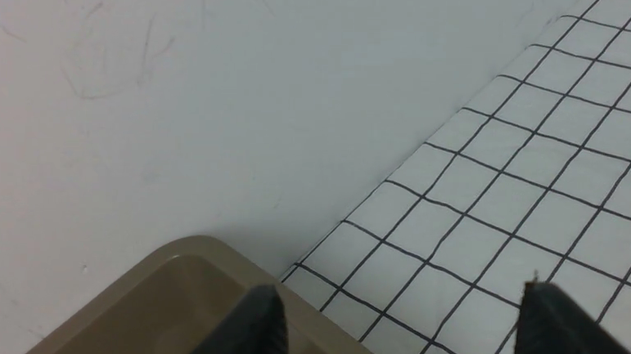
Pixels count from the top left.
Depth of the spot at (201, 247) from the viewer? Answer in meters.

0.438 m

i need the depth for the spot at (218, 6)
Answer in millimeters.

390 mm

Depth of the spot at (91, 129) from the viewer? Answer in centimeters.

37.3 cm

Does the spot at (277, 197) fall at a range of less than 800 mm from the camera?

yes

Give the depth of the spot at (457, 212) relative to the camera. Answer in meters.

0.543 m

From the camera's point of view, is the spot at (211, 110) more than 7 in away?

yes

